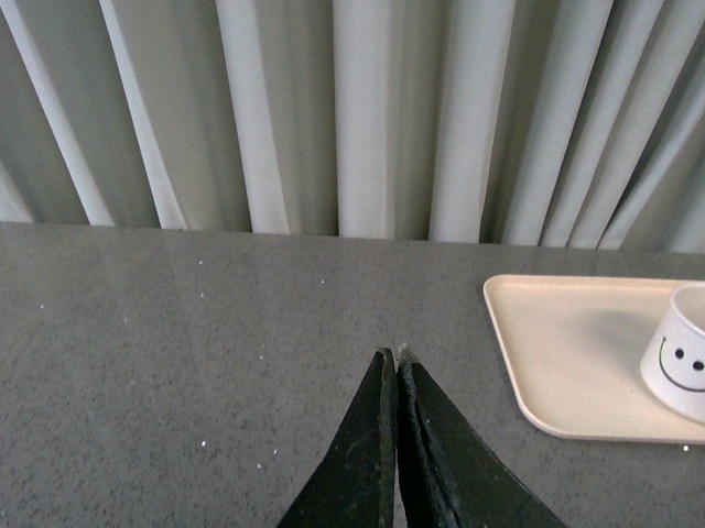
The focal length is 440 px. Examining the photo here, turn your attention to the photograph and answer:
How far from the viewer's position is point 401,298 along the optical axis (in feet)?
1.669

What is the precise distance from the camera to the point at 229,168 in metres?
0.630

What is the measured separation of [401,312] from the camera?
486mm

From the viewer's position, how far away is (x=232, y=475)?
1.054 feet

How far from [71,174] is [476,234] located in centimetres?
58.2

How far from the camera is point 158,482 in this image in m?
0.317

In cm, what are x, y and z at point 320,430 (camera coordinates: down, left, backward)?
(12.9, 2.6, -35.5)

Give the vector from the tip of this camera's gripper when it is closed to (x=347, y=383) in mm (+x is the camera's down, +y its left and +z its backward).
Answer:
(81, 13, -297)

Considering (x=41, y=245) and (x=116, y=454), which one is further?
(x=41, y=245)

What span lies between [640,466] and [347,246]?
0.405 metres

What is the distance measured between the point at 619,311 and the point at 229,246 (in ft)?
1.614

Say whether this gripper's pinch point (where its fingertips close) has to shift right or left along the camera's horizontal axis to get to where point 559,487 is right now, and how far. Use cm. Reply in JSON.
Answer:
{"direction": "right", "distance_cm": 14.1}

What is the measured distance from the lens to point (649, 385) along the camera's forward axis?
0.387 m

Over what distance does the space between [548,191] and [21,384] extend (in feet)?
2.004

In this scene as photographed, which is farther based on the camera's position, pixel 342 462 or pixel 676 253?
pixel 676 253

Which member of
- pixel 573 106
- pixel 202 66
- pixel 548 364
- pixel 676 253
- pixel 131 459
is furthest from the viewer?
pixel 676 253

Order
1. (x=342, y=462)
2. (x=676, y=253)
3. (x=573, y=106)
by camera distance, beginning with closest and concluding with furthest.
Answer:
(x=342, y=462) → (x=573, y=106) → (x=676, y=253)

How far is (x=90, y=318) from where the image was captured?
0.478 m

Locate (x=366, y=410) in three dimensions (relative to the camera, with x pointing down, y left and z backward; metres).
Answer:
(0.024, -0.003, -0.076)

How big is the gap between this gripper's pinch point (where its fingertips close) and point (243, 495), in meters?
0.263

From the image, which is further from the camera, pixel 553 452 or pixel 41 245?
pixel 41 245

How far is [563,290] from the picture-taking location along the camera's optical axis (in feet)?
1.711

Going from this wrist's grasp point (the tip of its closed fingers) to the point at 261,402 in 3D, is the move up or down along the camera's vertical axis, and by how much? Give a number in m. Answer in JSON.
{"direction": "down", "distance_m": 0.092}

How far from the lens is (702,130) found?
1.677ft

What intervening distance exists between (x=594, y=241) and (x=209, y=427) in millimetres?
540

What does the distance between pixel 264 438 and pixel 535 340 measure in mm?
283

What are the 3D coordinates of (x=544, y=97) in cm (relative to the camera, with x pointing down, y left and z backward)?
(-20.0, -22.3, -50.4)
